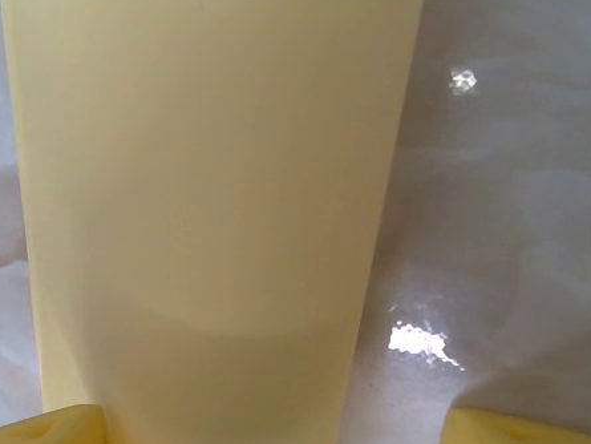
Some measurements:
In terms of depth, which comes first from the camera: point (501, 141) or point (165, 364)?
Point (501, 141).
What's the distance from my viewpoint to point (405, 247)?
8.3 cm.
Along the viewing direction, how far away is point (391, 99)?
7.6 cm.
